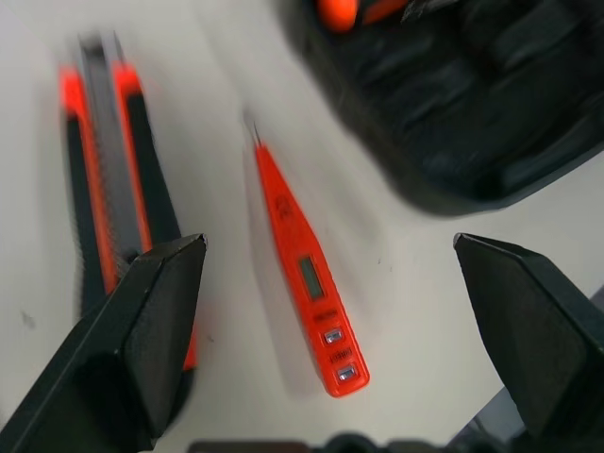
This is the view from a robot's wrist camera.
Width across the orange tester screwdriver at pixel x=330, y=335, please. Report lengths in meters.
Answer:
0.016 meters.
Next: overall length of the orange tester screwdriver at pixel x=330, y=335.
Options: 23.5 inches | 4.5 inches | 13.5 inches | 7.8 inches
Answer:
4.5 inches
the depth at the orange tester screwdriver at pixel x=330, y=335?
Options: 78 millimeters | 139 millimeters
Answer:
139 millimeters
